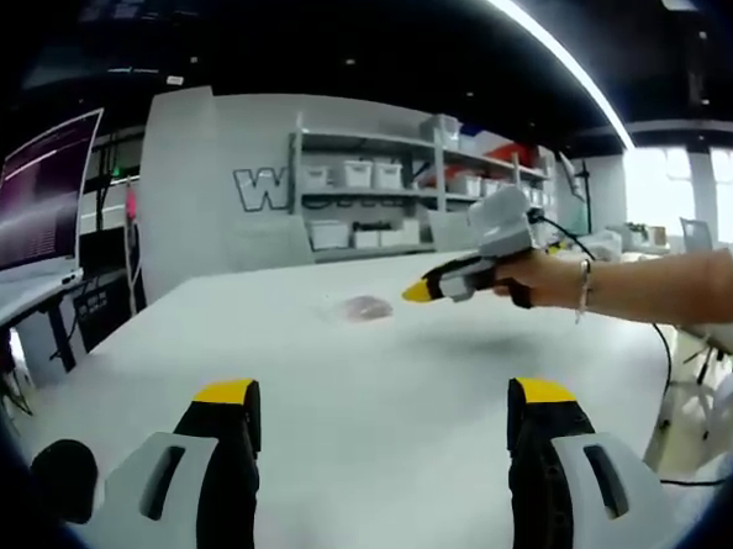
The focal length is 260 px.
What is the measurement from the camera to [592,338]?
257mm

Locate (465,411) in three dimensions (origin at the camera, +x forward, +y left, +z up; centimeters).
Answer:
(19.1, -8.3, -11.8)

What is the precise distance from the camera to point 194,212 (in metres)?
2.253

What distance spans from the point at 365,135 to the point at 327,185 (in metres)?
0.638

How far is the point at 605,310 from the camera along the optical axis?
189mm

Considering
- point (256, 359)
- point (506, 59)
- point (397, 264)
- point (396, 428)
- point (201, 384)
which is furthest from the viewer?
point (506, 59)

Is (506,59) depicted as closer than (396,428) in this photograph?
No

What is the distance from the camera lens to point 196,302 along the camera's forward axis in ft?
1.951

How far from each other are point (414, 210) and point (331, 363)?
337.0 centimetres

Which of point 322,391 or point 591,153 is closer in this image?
point 322,391

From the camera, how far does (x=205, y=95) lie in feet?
6.597

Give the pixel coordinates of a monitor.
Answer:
[42,195]

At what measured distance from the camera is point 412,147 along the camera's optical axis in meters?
2.725

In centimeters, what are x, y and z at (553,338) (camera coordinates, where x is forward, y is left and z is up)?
(28.8, -25.7, -9.1)

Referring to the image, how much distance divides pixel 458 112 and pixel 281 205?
2873 mm

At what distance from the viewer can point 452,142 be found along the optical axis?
284.7cm

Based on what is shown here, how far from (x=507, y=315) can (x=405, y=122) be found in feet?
11.667

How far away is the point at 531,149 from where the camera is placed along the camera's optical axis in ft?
13.368

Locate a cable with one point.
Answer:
[669,355]
